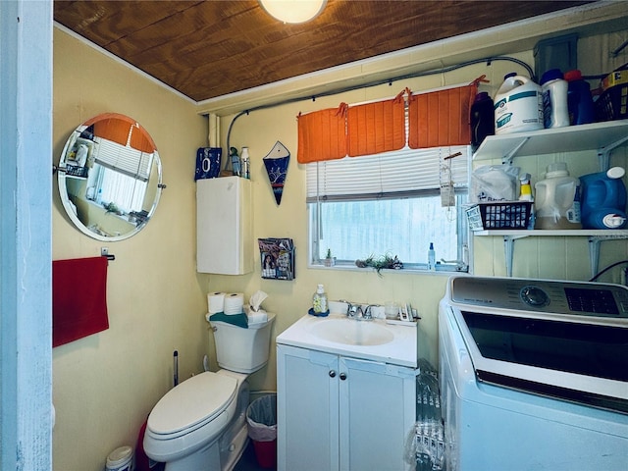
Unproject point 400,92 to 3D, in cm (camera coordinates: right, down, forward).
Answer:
(52, -85, 156)

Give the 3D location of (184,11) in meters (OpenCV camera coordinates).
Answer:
(-0.59, -1.03, 1.20)

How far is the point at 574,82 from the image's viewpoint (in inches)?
40.9

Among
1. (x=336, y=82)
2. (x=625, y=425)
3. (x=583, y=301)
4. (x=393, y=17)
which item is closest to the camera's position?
(x=625, y=425)

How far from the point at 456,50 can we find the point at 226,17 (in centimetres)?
117

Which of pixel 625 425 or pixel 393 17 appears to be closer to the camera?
pixel 625 425

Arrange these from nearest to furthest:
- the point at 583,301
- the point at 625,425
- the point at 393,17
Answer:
the point at 625,425, the point at 583,301, the point at 393,17

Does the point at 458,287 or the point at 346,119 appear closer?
the point at 458,287

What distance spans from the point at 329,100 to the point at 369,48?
40 cm

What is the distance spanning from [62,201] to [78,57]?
759 mm

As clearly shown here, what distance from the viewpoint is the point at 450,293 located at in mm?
1213

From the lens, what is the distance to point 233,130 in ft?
6.78

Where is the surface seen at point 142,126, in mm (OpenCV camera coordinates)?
(-1084, -693, 1657)

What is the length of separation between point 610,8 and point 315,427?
230 cm

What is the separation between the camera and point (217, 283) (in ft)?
6.91

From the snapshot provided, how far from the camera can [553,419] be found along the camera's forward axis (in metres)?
0.63

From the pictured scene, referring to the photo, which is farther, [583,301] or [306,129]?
[306,129]

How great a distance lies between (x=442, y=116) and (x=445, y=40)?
373mm

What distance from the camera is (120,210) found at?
4.93 feet

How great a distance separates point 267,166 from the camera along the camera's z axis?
1901 millimetres

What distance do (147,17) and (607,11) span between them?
2.06m

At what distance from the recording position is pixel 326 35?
1354 mm

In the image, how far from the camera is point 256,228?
6.49ft
